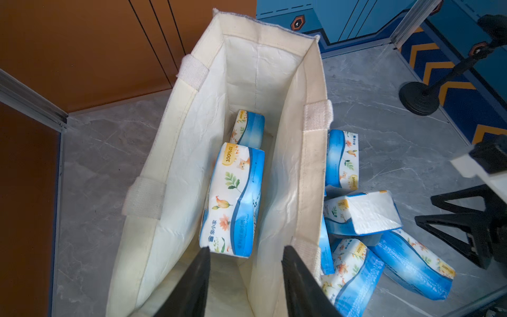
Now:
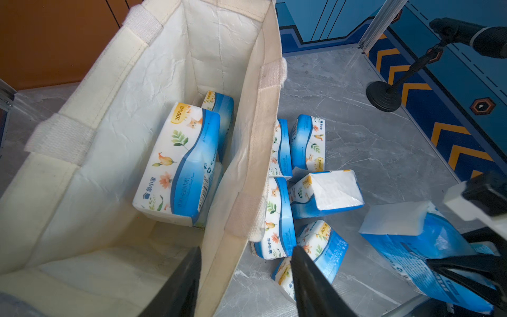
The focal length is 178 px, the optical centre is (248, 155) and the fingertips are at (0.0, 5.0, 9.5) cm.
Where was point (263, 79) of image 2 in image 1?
[309, 121]
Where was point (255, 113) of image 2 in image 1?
[302, 156]
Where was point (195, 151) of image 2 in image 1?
[247, 192]
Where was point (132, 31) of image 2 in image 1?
[185, 82]
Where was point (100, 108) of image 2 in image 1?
[166, 161]
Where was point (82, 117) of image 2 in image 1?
[155, 175]
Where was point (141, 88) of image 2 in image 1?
[193, 131]
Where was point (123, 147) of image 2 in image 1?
[185, 191]
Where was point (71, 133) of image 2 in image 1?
[150, 191]
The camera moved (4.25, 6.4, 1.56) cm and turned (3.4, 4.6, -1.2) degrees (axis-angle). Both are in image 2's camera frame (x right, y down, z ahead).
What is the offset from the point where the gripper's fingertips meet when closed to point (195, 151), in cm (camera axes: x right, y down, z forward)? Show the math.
Same point in image 1: (247, 192)
Lens distortion: small
Corrected for the turn = (247, 192) rotated by (-3.4, -4.6, 1.2) degrees = (232, 203)
Parallax in y = 203 - 151 = 52 px
Pixels from centre = 203 - 155 = 48 px
Depth = (focal length * move down - pixels from centre * move ahead) / parallax = (178 * 6.4 - 48 * 1.56) / 52 = (1139.2 - 74.88) / 52 = 1064.32 / 52 = 20.5 cm
Right of the camera = (x - centre x) * depth / focal length = (195 - 248) * 20.5 / 178 = -6.1 cm
Down from the camera = (y - centre y) * depth / focal length = (151 - 155) * 20.5 / 178 = -0.5 cm
From the fingertips = (right, down, depth) - fingertips = (-6.1, -0.5, 20.5) - (0.0, 5.0, 9.5) = (-6.1, -5.5, 11.0) cm
Is that point where the fingertips would close? no
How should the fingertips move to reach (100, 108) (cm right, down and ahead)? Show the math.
Same point in image 1: (166, 161)
Lens distortion: small
Corrected for the turn = (166, 161) rotated by (-3.4, -4.6, 1.2) degrees = (147, 170)
Parallax in y = 170 - 108 = 62 px
Pixels from centre = 170 - 155 = 15 px
Depth = (focal length * move down - pixels from centre * move ahead) / parallax = (178 * 6.4 - 15 * 1.56) / 62 = (1139.2 - 23.4) / 62 = 1115.8 / 62 = 18.0 cm
Right of the camera ≈ -15.0 cm
Down from the camera ≈ -4.5 cm
From the fingertips = (right, down, depth) - fingertips = (-15.0, -4.5, 18.0) - (0.0, 5.0, 9.5) = (-15.0, -9.5, 8.5) cm
Is that point where the fingertips would close? no
